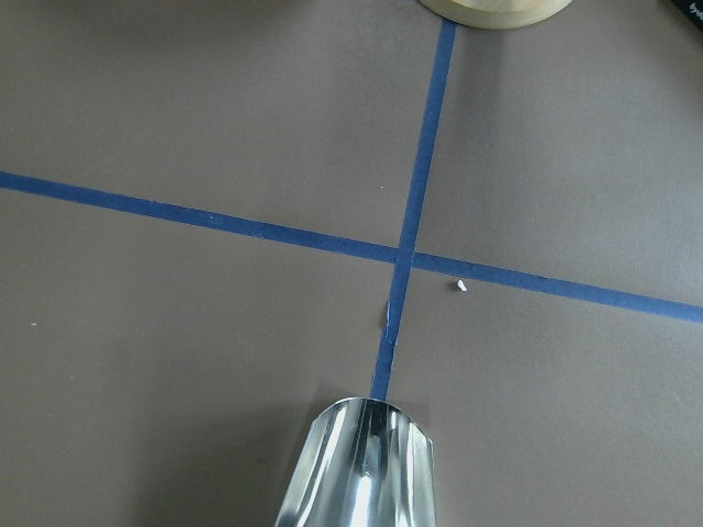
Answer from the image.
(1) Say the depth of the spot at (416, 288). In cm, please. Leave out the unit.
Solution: 31.6
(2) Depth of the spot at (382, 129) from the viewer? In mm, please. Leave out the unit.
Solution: 323
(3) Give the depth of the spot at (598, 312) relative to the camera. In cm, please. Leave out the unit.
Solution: 31.8
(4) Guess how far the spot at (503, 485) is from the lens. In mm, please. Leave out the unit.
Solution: 309
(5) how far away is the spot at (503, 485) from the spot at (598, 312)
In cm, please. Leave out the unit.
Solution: 12.2
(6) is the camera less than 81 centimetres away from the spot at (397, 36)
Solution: Yes.
